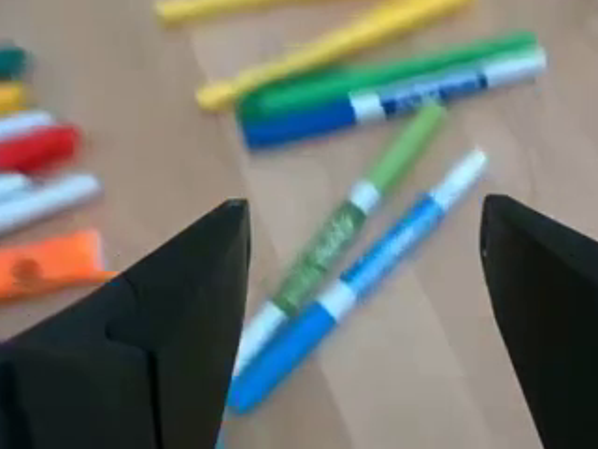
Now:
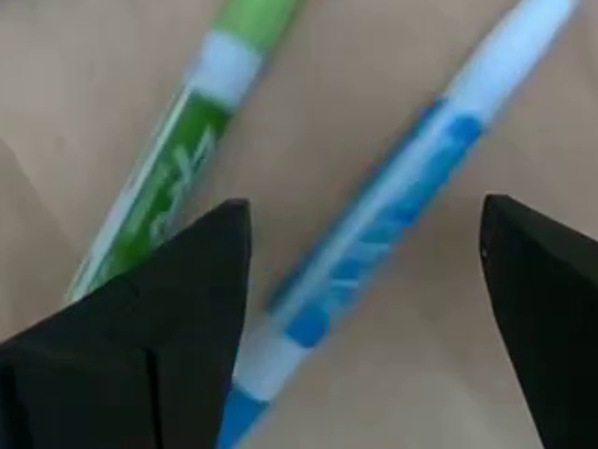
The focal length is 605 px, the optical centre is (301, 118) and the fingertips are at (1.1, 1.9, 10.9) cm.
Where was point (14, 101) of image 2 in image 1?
[271, 200]
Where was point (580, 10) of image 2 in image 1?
[532, 190]
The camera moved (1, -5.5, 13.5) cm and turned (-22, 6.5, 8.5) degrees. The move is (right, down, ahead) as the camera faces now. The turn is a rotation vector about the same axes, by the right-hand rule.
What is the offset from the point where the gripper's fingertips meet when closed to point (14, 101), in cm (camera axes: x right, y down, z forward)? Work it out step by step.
In image 1: (271, 200)
Lens distortion: small
Without the rotation = (271, 200) rotated by (22, -6.5, -8.5) degrees = (195, -27)
Parallax in x = 195 - 14 = 181 px
Pixels from centre = 195 - 301 = -106 px
Depth = (focal length * move right - pixels from centre * move ahead) / parallax = (605 * 1 - (-106) * 13.5) / 181 = (605 - (-1431)) / 181 = 2036 / 181 = 11.2 cm
Right of the camera = (x - centre x) * depth / focal length = (14 - 301) * 11.2 / 605 = -5.3 cm
Down from the camera = (y - centre y) * depth / focal length = (101 - 118) * 11.2 / 605 = -0.3 cm
Offset = (right, down, depth) - fingertips = (-5.3, -0.3, 11.2) - (1.1, 1.9, 10.9) = (-6.4, -2.2, 0.3) cm
Would the fingertips close on that exact spot? no
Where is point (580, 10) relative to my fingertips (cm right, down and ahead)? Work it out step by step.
In image 1: (532, 190)
Lens distortion: small
Without the rotation = (532, 190) rotated by (22, -6.5, -8.5) degrees = (454, -75)
Parallax in x = 454 - 580 = -126 px
Pixels from centre = 454 - 301 = 153 px
Depth = (focal length * move right - pixels from centre * move ahead) / parallax = (605 * 1 - 153 * 13.5) / (-126) = (605 - 2065.5) / (-126) = -1460.5 / (-126) = 11.6 cm
Right of the camera = (x - centre x) * depth / focal length = (580 - 301) * 11.6 / 605 = 5.3 cm
Down from the camera = (y - centre y) * depth / focal length = (10 - 118) * 11.6 / 605 = -2.1 cm
Offset = (right, down, depth) - fingertips = (5.3, -2.1, 11.6) - (1.1, 1.9, 10.9) = (4.2, -4.0, 0.7) cm
Would the fingertips close on that exact spot? no
